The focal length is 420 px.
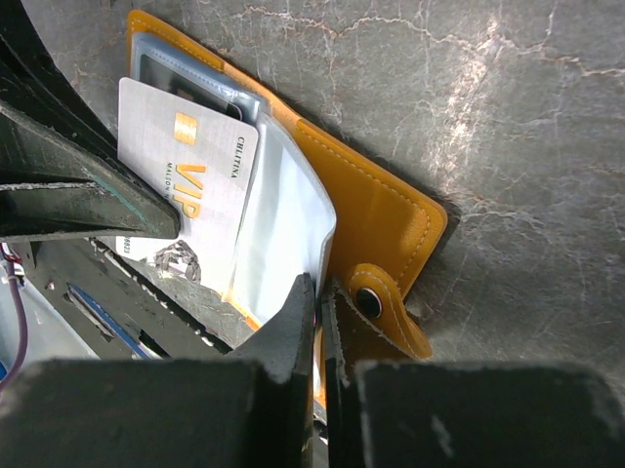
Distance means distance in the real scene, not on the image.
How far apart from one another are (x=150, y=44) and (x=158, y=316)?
165 millimetres

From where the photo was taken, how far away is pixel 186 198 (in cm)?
17.1

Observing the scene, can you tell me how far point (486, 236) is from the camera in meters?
0.115

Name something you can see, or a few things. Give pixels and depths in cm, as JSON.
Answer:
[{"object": "pale credit card", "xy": [190, 179], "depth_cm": 16.5}, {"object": "card holder", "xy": [383, 205], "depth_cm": 12.8}]

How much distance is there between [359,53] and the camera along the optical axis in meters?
0.123

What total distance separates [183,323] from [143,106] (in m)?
0.137

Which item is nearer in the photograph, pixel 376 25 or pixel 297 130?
pixel 376 25

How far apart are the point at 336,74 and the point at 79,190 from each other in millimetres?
112

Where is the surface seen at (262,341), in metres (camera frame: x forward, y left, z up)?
(0.087, 0.010, -0.022)

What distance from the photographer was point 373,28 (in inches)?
4.66

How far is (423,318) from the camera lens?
13.7 cm

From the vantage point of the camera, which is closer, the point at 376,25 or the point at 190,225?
the point at 376,25

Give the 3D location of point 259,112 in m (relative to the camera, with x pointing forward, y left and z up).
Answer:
(0.147, 0.018, 0.042)

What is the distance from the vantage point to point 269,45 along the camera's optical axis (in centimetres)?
14.5

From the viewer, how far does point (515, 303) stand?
4.53 inches

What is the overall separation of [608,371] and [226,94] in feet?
0.471

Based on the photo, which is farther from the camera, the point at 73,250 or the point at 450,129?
the point at 73,250

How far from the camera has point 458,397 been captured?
3.2cm
